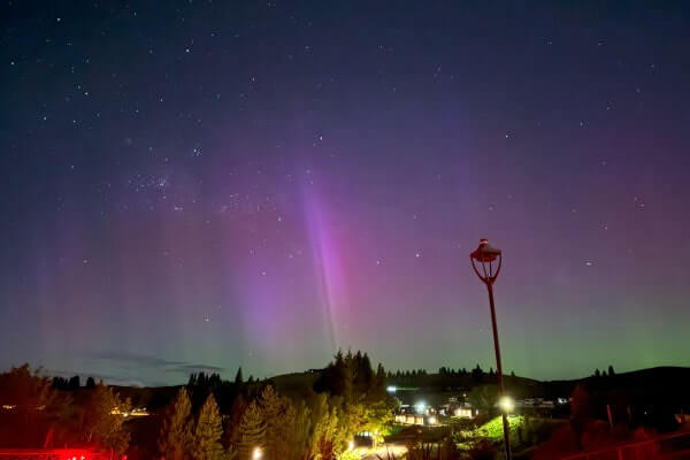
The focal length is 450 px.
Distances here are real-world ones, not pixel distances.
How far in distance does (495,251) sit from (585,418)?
28.9 m

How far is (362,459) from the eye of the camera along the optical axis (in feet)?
130

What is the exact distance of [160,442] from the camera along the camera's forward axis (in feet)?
110

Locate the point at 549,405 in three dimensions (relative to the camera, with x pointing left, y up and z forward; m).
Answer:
(-31.09, -26.71, 68.75)

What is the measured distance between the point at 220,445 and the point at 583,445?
24479 mm

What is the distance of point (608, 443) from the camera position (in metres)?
20.4

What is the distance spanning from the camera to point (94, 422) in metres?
53.9

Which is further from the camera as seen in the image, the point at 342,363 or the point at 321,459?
the point at 342,363

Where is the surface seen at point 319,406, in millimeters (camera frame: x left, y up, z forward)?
(2472, -16866, 43125)

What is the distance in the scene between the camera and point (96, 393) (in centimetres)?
5791

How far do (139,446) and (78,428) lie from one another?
12.4 m

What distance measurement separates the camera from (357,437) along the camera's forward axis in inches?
1906

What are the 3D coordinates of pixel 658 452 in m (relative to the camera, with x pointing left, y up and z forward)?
(-9.75, -6.92, 14.04)

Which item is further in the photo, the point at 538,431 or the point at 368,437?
the point at 368,437

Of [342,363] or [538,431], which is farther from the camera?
[342,363]

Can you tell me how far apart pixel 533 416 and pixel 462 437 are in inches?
307

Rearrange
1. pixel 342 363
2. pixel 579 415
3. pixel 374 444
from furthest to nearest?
1. pixel 342 363
2. pixel 374 444
3. pixel 579 415

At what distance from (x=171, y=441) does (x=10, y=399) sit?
2847cm

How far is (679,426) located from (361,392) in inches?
1758

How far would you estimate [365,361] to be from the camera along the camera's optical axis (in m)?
71.6

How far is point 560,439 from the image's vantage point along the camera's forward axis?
2745 centimetres

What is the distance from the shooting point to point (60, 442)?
36875 mm

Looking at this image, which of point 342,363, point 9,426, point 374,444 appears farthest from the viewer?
point 342,363
